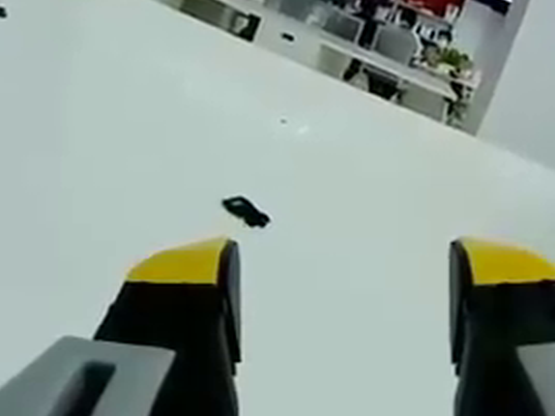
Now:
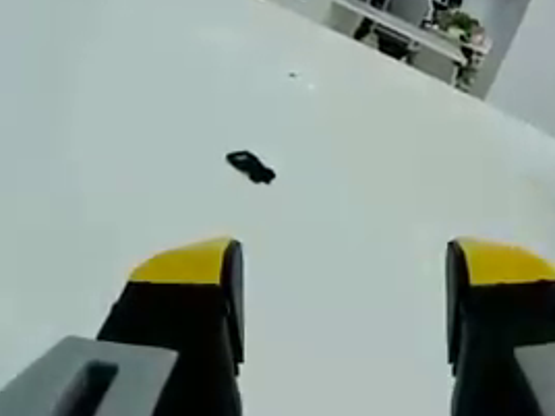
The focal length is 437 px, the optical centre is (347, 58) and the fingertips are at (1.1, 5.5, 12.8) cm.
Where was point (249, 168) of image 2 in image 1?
[244, 213]
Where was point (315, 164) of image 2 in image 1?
[311, 206]
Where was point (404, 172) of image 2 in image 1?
[397, 211]
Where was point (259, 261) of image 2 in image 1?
[255, 295]
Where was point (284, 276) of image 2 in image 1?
[282, 312]
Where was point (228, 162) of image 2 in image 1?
[223, 207]
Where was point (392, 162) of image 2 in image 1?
[384, 201]
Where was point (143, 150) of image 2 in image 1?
[139, 195]
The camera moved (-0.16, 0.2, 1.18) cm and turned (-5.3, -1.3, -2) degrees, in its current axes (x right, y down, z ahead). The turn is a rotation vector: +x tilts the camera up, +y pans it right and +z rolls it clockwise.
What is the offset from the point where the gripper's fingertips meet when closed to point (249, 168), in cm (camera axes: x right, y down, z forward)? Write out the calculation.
Same point in image 1: (244, 213)
Lens distortion: too large to triangulate
Depth ~ 26.6 cm
Right of the camera ~ -6.2 cm
Down from the camera ~ 7.0 cm
Offset = (right, down, depth) - fingertips = (-6.2, 7.0, 26.6) - (1.1, 5.5, 12.8) = (-7.3, 1.5, 13.8) cm
If I closed now, would that point be between the fingertips? no
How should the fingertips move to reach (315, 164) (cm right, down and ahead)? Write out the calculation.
Same point in image 1: (311, 206)
Lens distortion: small
Corrected for the turn = (311, 206) rotated by (5.3, 1.3, 2) degrees = (317, 161)
Parallax in y = 161 - 164 = -3 px, too small to triangulate
Depth ~ 32.0 cm
Right of the camera ~ -2.4 cm
Down from the camera ~ 8.0 cm
Offset = (right, down, depth) - fingertips = (-2.4, 8.0, 32.0) - (1.1, 5.5, 12.8) = (-3.5, 2.5, 19.2) cm
If I closed now, would that point be between the fingertips? no
